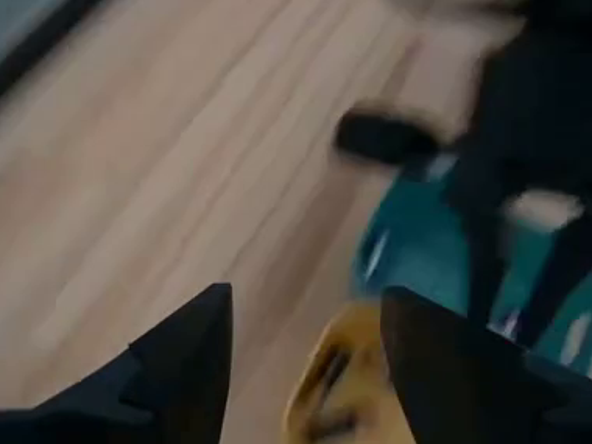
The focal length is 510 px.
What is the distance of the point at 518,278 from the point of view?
382 mm

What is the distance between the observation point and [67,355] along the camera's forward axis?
31.5 centimetres

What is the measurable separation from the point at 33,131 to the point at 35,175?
3.8cm

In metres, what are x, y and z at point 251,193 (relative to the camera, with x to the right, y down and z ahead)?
(-0.034, -0.021, 0.381)

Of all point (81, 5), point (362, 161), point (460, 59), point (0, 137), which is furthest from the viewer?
point (460, 59)

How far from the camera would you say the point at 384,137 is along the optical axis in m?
0.23

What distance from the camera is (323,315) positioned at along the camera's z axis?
13.97 inches

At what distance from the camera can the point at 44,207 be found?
1.142 ft

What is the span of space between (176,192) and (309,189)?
10.1 cm

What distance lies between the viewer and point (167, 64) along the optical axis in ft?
1.35

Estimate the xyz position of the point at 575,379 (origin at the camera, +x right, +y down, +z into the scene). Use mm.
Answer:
(36, 21, 68)

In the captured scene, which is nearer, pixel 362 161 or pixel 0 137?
pixel 362 161

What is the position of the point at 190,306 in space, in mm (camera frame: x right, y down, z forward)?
(-19, 15, 91)

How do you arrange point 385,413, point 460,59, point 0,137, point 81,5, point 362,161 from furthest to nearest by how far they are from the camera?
1. point 460,59
2. point 81,5
3. point 0,137
4. point 385,413
5. point 362,161

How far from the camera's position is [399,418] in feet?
1.09

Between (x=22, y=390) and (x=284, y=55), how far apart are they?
0.33 m

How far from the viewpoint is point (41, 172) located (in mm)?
358

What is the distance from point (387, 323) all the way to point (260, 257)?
261 millimetres

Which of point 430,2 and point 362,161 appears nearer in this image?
point 362,161

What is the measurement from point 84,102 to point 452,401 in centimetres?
38.2

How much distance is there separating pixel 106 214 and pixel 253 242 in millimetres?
108

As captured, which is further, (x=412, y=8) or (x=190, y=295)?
(x=412, y=8)

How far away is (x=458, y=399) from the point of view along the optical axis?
0.248 ft
